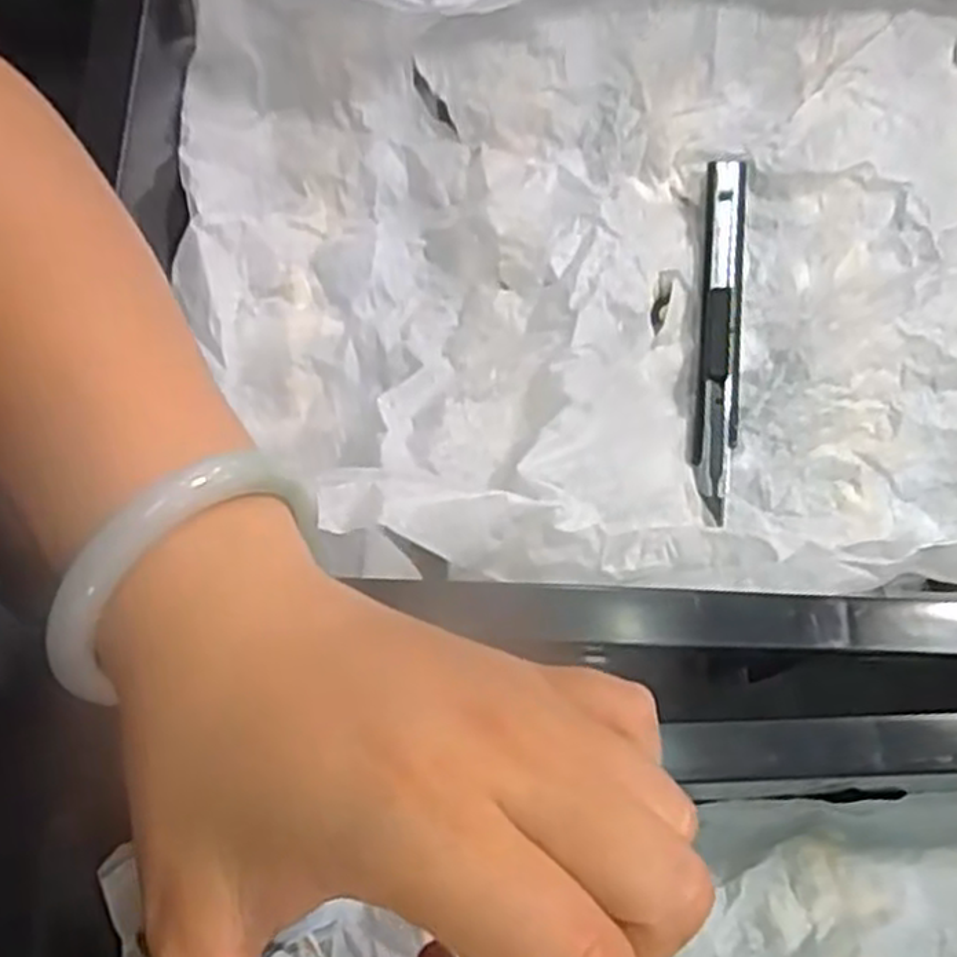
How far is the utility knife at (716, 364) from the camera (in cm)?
34.6
